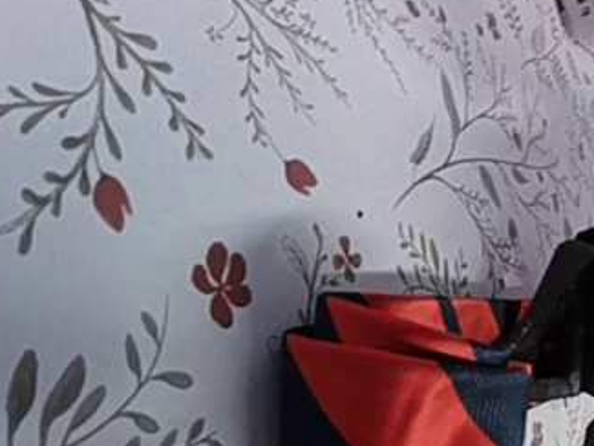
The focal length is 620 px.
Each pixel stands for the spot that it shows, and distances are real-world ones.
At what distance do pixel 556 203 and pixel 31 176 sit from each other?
0.293m

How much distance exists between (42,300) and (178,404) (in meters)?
0.035

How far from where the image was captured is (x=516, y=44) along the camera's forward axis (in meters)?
0.325

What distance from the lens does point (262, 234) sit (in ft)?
0.470

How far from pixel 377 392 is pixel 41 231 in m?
0.072

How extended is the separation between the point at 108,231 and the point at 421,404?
2.80 inches

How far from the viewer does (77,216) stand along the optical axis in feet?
0.351

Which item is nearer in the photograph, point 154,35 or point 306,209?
point 154,35

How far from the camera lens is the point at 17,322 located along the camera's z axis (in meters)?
0.095

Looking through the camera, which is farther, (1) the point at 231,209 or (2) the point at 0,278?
(1) the point at 231,209

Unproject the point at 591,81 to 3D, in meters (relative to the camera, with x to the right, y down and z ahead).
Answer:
(0.248, -0.119, 0.478)

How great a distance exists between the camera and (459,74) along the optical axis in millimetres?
251

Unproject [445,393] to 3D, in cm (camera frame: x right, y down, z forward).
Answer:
(3.2, 3.5, 12.5)

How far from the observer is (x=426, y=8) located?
0.240m

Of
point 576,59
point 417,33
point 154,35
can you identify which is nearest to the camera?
point 154,35

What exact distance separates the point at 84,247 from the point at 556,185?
29.0 cm

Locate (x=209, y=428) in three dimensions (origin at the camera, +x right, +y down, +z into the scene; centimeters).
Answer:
(-1.7, 4.2, 12.1)

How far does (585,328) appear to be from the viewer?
0.777ft

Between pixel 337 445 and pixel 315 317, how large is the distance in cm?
3.3

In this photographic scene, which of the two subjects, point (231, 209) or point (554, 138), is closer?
point (231, 209)

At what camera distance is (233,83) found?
5.69 inches

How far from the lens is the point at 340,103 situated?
17.8cm

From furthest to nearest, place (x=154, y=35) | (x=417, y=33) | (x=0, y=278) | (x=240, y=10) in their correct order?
(x=417, y=33), (x=240, y=10), (x=154, y=35), (x=0, y=278)
